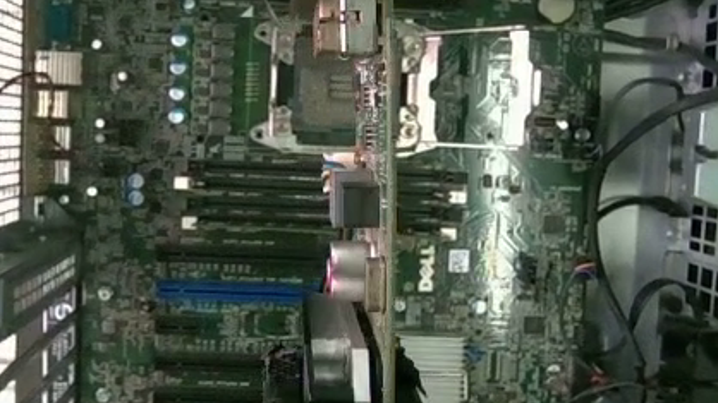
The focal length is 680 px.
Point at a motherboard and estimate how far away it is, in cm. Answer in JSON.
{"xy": [215, 124], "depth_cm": 36.8}
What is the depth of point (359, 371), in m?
0.121
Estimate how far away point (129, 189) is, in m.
0.372
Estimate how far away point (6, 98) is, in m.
0.312
